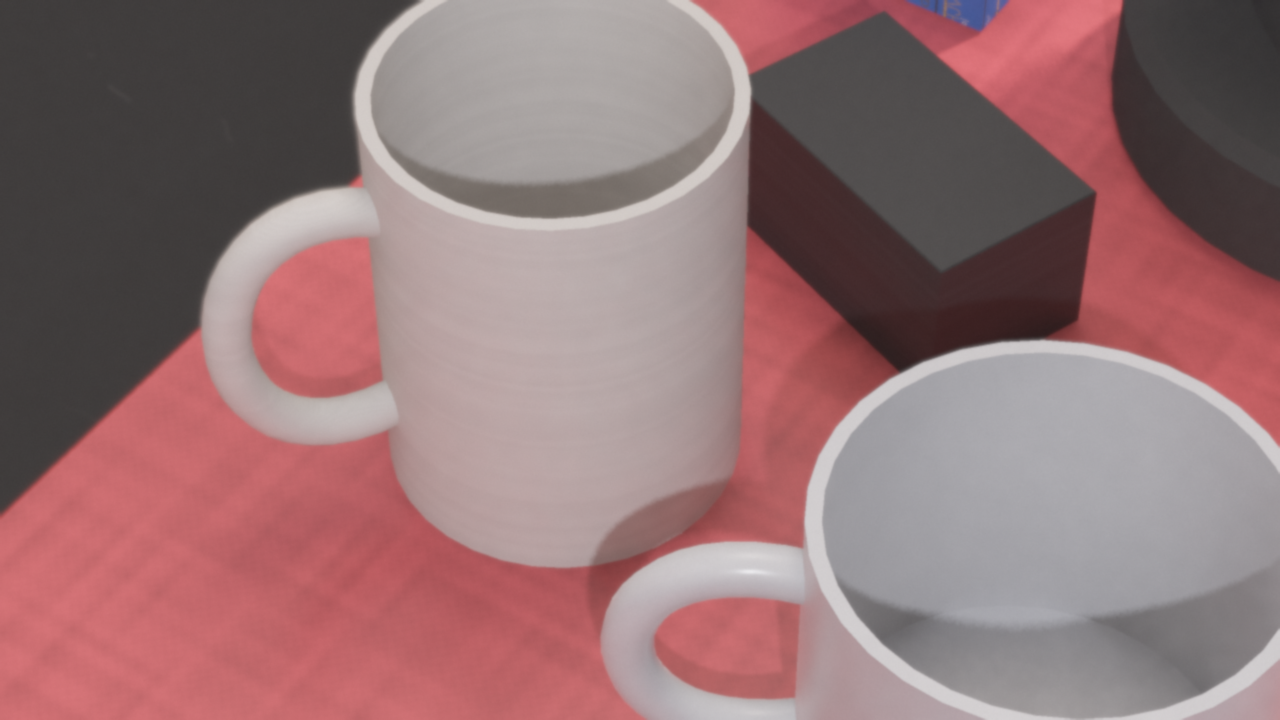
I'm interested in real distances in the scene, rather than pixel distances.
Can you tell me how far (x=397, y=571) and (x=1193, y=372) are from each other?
18.2 centimetres

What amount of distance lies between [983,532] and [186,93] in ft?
5.18

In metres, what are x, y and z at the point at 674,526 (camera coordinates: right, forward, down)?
(0.007, 0.618, 0.035)

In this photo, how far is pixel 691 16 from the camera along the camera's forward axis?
58.6 cm

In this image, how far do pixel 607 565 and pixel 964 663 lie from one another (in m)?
0.08

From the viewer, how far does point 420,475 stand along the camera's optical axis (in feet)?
2.02

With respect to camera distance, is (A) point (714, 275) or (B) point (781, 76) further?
(B) point (781, 76)

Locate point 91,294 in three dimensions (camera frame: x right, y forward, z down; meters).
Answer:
(-0.366, 1.961, -0.044)

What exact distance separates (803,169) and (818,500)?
143 mm

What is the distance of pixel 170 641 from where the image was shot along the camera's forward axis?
0.60 metres

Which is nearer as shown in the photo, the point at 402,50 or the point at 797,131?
the point at 402,50

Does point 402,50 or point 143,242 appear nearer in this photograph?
point 402,50

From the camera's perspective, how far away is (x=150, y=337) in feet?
6.34

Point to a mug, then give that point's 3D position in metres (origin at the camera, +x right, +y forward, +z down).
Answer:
(1006, 554), at (0.074, 0.590, 0.039)

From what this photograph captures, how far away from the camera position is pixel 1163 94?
66.9cm

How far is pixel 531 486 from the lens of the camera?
1.959 ft

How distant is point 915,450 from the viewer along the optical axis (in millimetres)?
558

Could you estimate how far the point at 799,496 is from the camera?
0.63 metres
